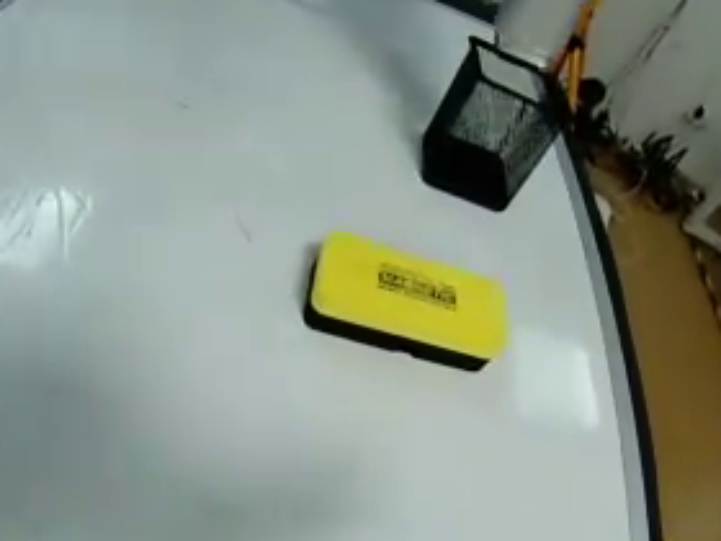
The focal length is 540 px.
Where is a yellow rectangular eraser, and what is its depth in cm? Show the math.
Position in the image: (374, 294)
Opposite edges: (312, 276), (506, 330)
Apparent span = √((506 − 312)² + (330 − 276)²) = 201 px
True span ≈ 11.2 cm
Distance = focal length × true span ÷ apparent span = 540 × 11.2 ÷ 201 = 30.1 cm
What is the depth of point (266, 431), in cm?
24.6
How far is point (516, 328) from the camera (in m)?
0.336
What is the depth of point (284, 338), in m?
0.277
